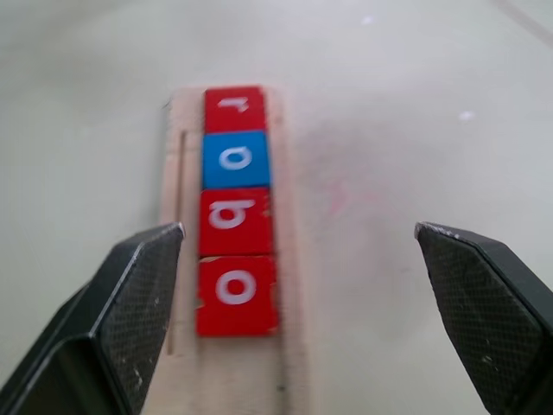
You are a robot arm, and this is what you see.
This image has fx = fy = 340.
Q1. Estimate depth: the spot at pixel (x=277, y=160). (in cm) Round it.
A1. That's 17 centimeters.

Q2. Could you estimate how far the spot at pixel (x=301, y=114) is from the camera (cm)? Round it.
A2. The camera is 19 centimeters from the spot at pixel (x=301, y=114).

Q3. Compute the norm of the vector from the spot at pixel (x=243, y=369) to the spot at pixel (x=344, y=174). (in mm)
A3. 101 millimeters

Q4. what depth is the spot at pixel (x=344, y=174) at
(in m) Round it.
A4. Looks like 0.17 meters.

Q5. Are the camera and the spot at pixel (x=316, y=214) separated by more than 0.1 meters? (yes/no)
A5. Yes

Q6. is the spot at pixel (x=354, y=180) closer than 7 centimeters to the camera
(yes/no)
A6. No

